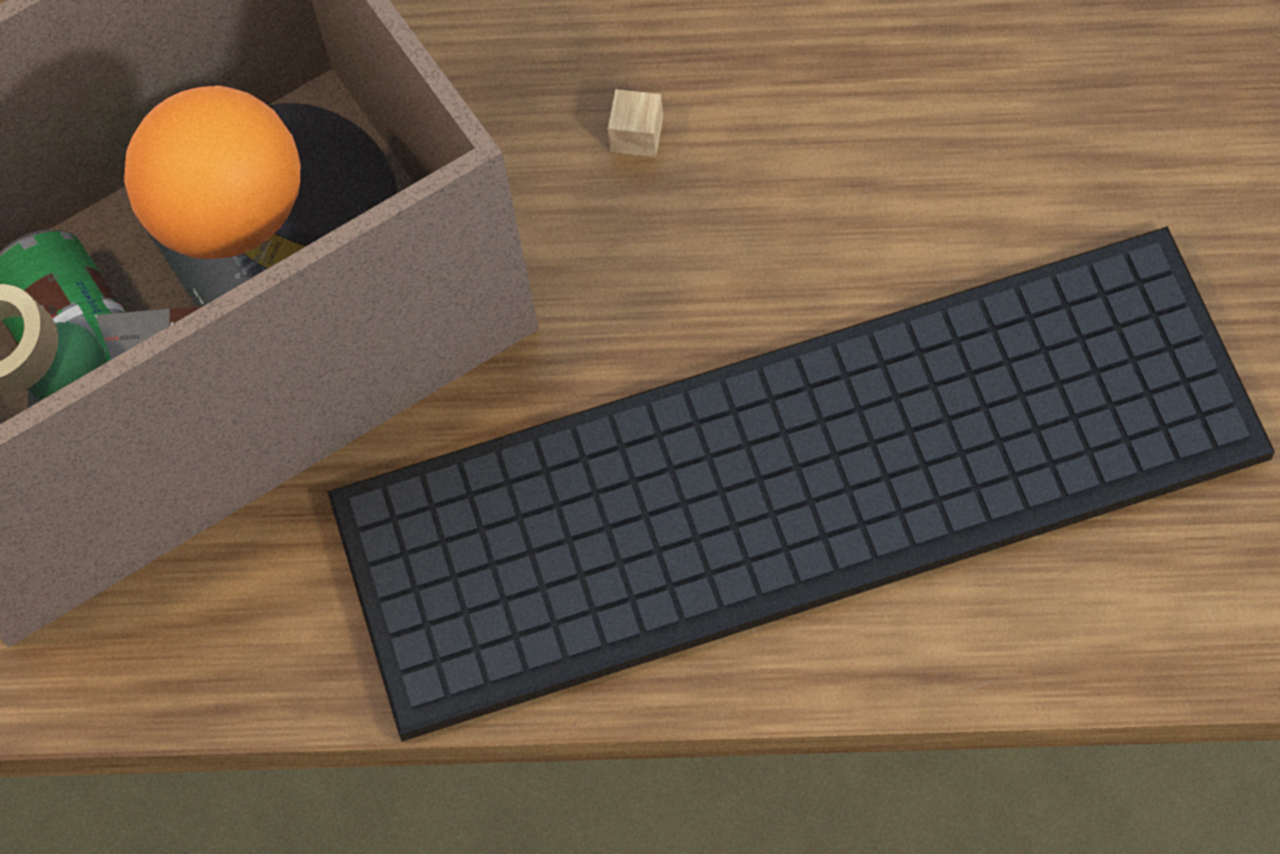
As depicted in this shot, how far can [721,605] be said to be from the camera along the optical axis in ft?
3.94

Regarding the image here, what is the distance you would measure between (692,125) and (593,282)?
0.10 m

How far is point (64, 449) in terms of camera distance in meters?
1.11

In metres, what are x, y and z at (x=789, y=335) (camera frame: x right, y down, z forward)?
(0.074, -0.045, 1.274)

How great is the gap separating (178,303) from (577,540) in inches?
9.79

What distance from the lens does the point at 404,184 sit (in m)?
1.32

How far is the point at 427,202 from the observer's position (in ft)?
3.70

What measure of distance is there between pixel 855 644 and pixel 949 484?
88mm

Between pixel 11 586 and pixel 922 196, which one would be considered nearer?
pixel 11 586

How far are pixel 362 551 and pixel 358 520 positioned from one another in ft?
0.05

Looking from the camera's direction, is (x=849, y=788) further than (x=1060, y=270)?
Yes

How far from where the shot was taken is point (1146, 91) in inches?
52.01

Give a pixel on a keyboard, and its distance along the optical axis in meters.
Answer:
[791, 480], 1.222 meters

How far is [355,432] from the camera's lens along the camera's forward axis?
125.8 centimetres

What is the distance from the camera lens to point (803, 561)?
120.4cm

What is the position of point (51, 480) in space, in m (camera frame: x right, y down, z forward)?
(-0.259, 0.024, 1.130)

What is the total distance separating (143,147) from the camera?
3.712 feet
